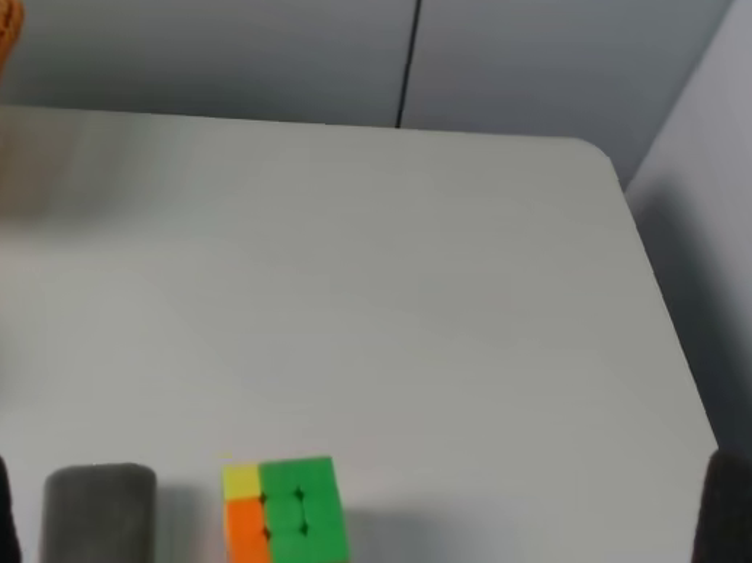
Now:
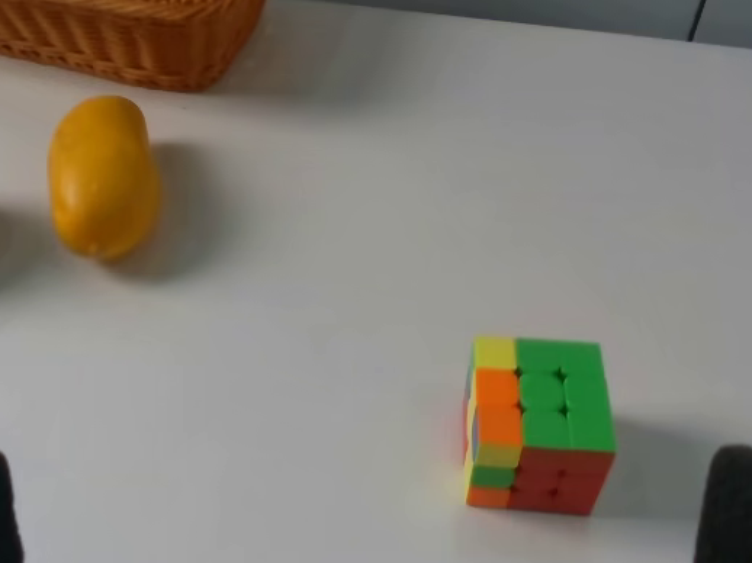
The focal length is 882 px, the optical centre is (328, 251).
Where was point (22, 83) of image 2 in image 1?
out of view
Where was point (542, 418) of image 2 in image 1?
[286, 540]
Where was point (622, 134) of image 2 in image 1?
[345, 222]
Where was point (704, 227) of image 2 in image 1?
[420, 304]
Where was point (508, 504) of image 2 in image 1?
out of view
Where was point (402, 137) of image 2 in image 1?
[145, 246]
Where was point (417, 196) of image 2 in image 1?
[164, 307]
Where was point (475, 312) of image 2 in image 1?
[228, 419]
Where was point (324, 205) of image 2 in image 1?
[72, 328]
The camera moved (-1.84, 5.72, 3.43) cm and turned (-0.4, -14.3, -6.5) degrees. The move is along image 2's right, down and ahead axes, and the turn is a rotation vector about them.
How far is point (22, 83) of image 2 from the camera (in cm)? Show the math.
Match in image 1: out of view, so can't triangulate
Depth ≈ 56.4 cm
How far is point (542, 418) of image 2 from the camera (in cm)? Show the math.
Match in image 1: (286, 540)
Lens distortion: small
Corrected for the turn = (286, 540) rotated by (0.4, 14.3, 6.5) degrees = (475, 543)
Parallax in y = 543 − 418 = 125 px
Pixels from centre = 543 − 251 = 292 px
Depth = (focal length × move down − pixels from centre × move ahead) ÷ parallax = (882 × 5.72 − 292 × 3.43) ÷ 125 = (5045.04 − 1001.56) ÷ 125 = 4043.48 ÷ 125 = 32.3 cm
